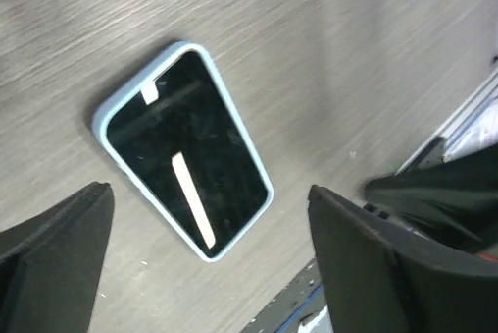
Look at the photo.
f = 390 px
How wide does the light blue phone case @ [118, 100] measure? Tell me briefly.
Around 8.3 cm, I'd say.
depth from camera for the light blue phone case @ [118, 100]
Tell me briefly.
Estimated at 20.4 cm.
